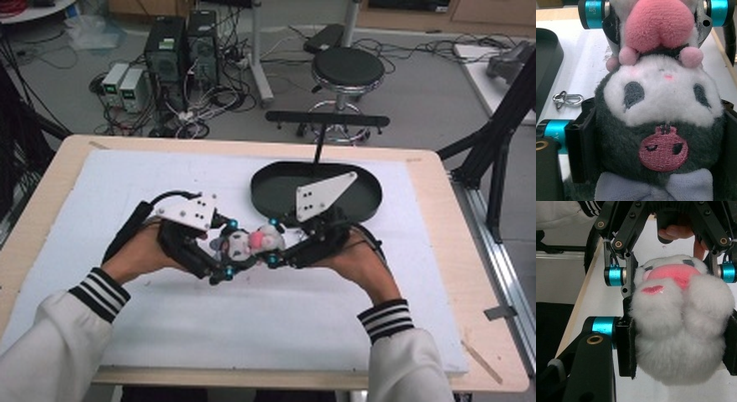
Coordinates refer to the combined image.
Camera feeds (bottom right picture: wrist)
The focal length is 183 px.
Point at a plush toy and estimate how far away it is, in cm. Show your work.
Pixel: (680, 330)
Edges: (629, 312), (725, 327)
Apparent span = sqrt((725 - 629)^2 + (327 - 312)^2) = 97 px
True span ≈ 4.4 cm
Distance = focal length * true span / apparent span = 183 * 4.4 / 97 = 8.3 cm
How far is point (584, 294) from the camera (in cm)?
32.3
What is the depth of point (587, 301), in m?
0.31
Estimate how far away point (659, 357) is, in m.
0.08
